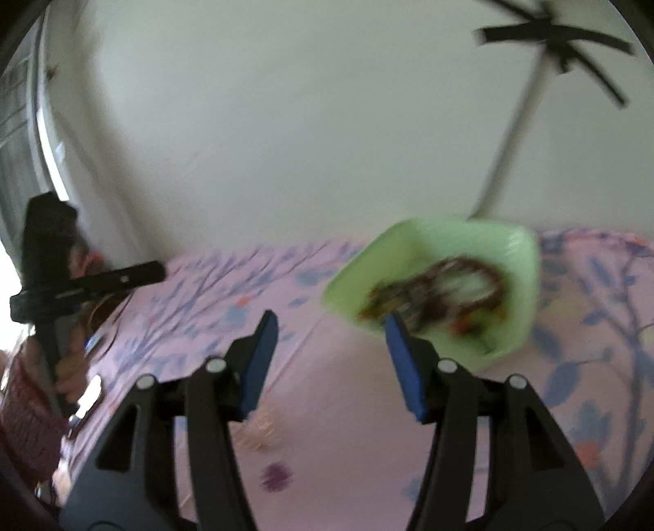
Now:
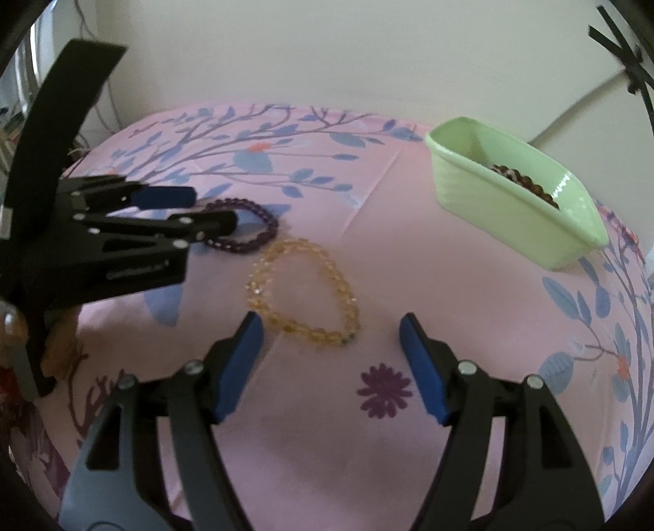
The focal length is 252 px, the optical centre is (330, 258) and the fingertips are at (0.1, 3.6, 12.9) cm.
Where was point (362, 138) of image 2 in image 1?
[318, 273]
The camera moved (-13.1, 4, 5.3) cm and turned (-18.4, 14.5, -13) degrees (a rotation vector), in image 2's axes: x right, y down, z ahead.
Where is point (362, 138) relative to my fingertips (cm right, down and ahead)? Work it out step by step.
In image 1: (318, 273)
Lens distortion: small
Corrected for the turn = (318, 273) rotated by (18.4, -14.5, 13) degrees = (257, 178)
Disparity in x = 257 − 362 = -105 px
Pixels from centre = 257 − 330 = -73 px
Depth = (focal length × move right − pixels from centre × move ahead) ÷ disparity = (252 × (-13.1) − (-73) × 5.3) ÷ (-105) = (-3301.2 − (-386.9)) ÷ (-105) = -2914.3 ÷ (-105) = 27.8 cm
Right of the camera ≈ 3.9 cm
Down from the camera ≈ -14.6 cm
From the fingertips = (right, down, depth) − fingertips = (3.9, -14.6, 27.8) − (0.1, 3.6, 12.9) = (3.8, -18.2, 14.9) cm
Is that point where the fingertips would close? no
